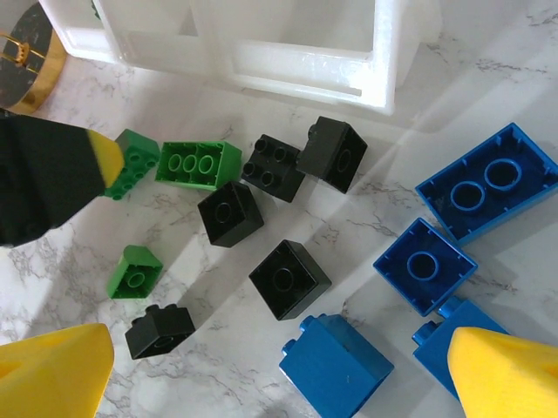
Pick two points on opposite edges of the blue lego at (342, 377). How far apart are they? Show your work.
Real size ≈ 3.9 cm
Opposite edges: (300, 337), (366, 399)
Size in pixels = √((366 − 300)² + (399 − 337)²) = 91 px
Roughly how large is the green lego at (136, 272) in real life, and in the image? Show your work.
Real size ≈ 4.1 cm
Opposite edges: (124, 298), (148, 249)
Size in pixels = √((148 − 124)² + (298 − 249)²) = 55 px
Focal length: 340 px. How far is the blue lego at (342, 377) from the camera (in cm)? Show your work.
Distance = focal length × real size / size in pixels = 340 × 3.9 / 91 = 14.6 cm
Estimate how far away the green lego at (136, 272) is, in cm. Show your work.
Distance = focal length × real size / size in pixels = 340 × 4.1 / 55 = 25.3 cm
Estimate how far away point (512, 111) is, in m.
0.17
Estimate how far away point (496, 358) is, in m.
0.07
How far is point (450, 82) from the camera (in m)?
0.18
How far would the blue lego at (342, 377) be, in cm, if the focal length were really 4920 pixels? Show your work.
Distance = focal length × real size / size in pixels = 4920 × 3.9 / 91 = 210.9 cm
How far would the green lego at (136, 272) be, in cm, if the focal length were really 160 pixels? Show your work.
Distance = focal length × real size / size in pixels = 160 × 4.1 / 55 = 11.9 cm
